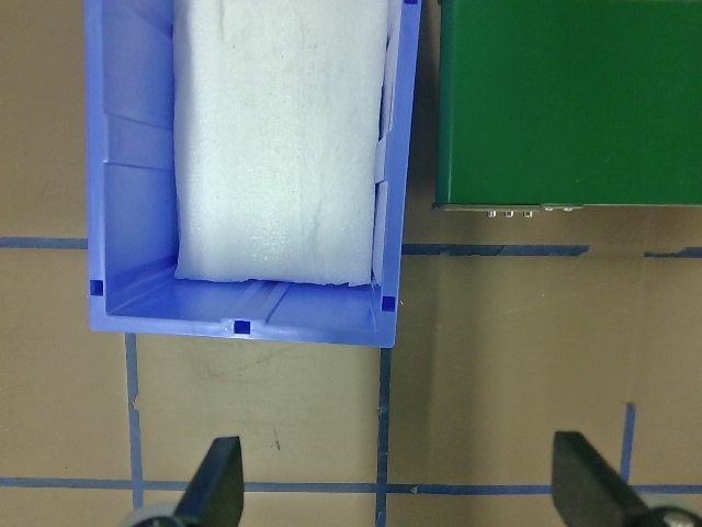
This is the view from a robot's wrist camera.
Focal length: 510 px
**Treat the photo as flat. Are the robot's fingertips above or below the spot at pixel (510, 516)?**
The robot's fingertips appear above the spot at pixel (510, 516) in the photo.

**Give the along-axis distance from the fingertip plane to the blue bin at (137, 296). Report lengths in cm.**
21.3 centimeters along the approach axis.

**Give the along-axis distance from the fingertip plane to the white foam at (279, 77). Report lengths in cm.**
27.3 centimeters along the approach axis.

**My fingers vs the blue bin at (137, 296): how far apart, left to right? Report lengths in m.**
From here, 0.172 meters to the left.

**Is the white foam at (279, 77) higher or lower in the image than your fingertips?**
In the image, the white foam at (279, 77) appears higher than the fingertips.

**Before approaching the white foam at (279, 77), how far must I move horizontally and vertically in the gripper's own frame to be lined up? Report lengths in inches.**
Go 3.0 inches to the left and 7.1 inches up.

